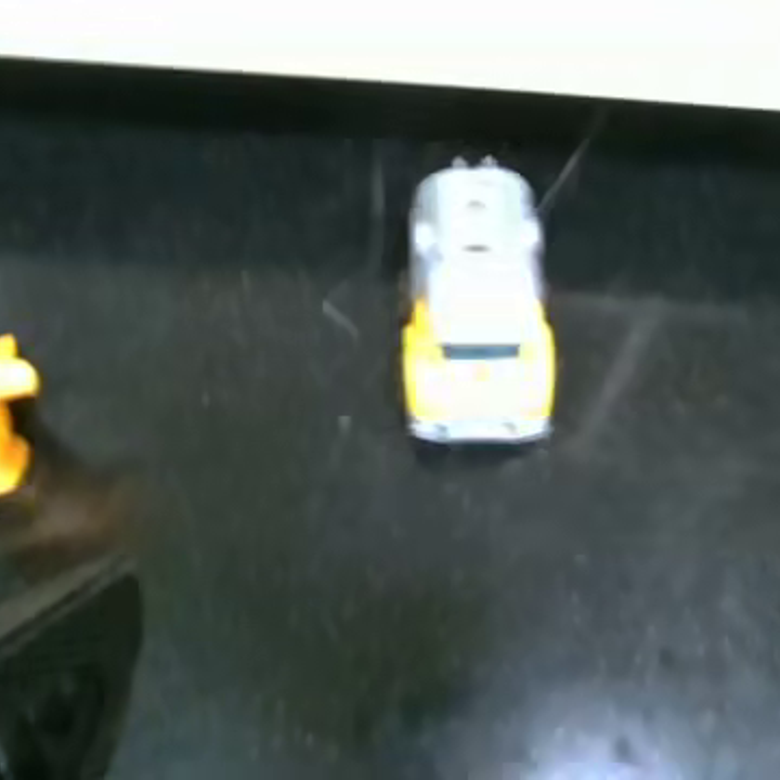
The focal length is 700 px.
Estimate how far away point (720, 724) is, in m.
0.26
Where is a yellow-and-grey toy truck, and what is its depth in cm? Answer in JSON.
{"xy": [482, 304], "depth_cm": 25.9}
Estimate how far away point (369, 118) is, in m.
0.40
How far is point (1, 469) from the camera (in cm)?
28.3
